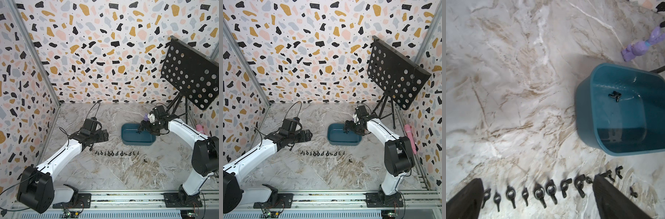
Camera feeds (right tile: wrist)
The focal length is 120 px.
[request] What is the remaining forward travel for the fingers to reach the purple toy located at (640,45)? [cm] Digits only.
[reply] 28.4
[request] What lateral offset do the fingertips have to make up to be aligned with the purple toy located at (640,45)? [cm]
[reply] right by 25.6
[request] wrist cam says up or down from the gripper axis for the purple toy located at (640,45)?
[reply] up
